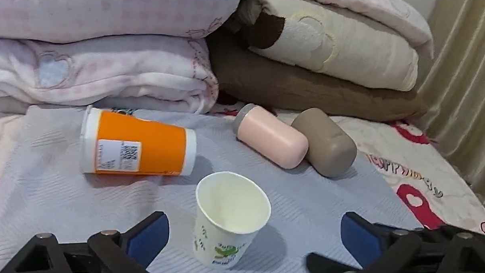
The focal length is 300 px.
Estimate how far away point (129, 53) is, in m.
0.40
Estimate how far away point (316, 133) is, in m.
0.45
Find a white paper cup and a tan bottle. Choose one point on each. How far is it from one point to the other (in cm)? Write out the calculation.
White paper cup: pixel (233, 208), depth ≈ 27.6 cm
Tan bottle: pixel (331, 154), depth ≈ 43.0 cm
Difference across the image ≈ 14.3 cm
Depth difference = 43.0 − 27.6 = 15.4 cm
Distance = √(difference across the image² + depth difference²) = √(14.3² + 15.4²) = 21.0 cm
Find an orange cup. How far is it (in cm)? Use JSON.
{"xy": [118, 143], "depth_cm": 29.4}
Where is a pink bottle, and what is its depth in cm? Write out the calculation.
Position in the image: (278, 141)
Edge pixels: (237, 115), (303, 158)
Span in the image = √((303 − 237)² + (158 − 115)²) = 79 px
Physical span ≈ 11.7 cm
Depth = focal length × physical span ÷ span in the image = 300 × 11.7 ÷ 79 = 44.4 cm
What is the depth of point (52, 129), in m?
0.35
